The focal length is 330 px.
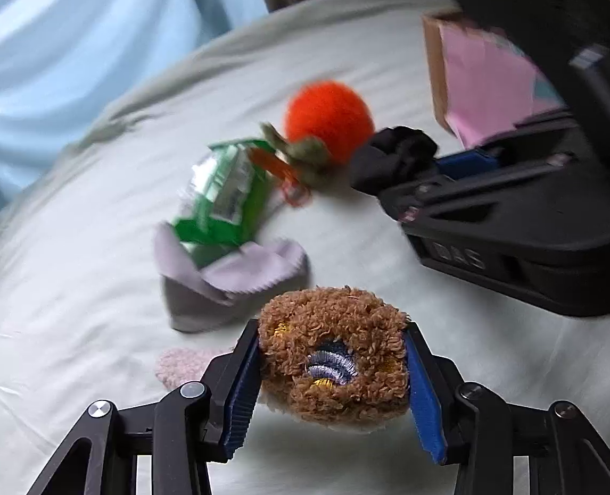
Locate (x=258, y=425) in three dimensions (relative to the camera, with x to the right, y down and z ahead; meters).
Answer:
(-0.026, 0.095, 0.157)

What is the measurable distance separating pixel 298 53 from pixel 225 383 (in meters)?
0.509

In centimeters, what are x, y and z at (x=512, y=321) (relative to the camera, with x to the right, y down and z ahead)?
(11.2, 4.0, 15.0)

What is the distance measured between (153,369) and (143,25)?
35.27 inches

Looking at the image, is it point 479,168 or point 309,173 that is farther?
point 309,173

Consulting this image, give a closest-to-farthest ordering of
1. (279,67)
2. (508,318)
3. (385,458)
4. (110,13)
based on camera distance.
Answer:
(385,458)
(508,318)
(279,67)
(110,13)

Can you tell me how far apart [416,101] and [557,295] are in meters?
0.293

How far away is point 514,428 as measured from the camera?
0.192 feet

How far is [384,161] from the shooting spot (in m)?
0.177

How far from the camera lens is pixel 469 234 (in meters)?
0.082

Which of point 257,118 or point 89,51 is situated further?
point 89,51

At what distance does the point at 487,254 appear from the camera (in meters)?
0.078

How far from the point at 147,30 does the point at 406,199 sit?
0.916 m

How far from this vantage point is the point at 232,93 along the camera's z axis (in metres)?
0.432

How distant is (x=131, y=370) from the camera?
20.1 cm

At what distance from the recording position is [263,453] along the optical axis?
0.146 metres

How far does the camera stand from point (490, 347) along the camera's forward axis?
0.145m

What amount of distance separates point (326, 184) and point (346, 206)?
32 mm

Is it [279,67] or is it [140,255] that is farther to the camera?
[279,67]

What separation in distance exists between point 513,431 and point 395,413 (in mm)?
46

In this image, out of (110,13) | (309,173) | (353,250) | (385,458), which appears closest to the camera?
(385,458)

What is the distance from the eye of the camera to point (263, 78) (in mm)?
430

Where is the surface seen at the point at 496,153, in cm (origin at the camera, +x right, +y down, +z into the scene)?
(9.1, -4.6, 13.4)
